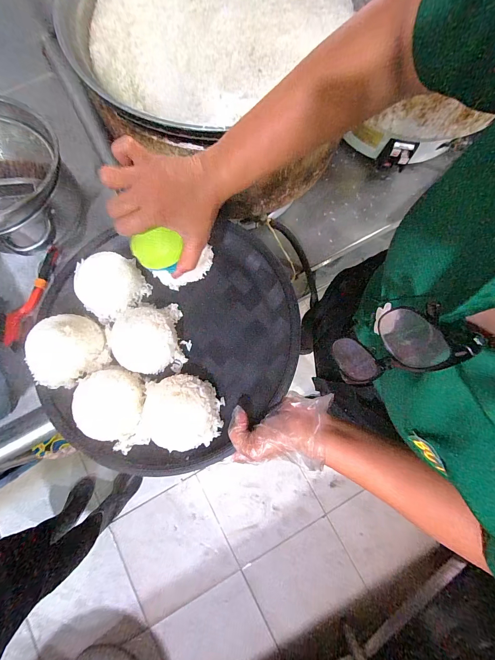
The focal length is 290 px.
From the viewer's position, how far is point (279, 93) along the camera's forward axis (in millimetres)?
276

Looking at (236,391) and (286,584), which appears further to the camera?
(286,584)

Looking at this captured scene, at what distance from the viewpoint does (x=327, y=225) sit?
74.9 cm

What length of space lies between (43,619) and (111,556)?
308 mm

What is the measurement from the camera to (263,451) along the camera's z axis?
309 millimetres

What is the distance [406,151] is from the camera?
2.266ft

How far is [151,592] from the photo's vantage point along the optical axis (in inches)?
48.03

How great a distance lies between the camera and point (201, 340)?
0.391 metres

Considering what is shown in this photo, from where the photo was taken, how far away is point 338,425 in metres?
0.329

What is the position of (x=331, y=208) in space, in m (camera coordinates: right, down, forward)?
(0.223, -0.324, 0.764)

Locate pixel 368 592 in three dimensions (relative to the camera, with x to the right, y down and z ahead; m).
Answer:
(0.490, 1.064, 1.164)

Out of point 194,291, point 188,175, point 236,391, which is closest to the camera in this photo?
point 188,175

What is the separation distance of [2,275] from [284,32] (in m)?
0.590

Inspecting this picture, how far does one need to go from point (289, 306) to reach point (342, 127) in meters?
0.199

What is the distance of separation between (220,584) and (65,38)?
1695 millimetres

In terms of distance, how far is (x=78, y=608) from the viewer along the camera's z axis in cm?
121.4

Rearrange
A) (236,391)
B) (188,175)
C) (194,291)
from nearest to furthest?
(188,175), (236,391), (194,291)

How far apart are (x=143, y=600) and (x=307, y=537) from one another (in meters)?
0.744

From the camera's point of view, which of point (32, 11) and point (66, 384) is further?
point (32, 11)

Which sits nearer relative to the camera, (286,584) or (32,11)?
(32,11)

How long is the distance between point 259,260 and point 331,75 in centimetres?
20.2

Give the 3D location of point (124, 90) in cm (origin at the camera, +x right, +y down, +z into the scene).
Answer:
(-20.3, -39.7, 47.6)

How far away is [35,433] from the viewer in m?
0.377
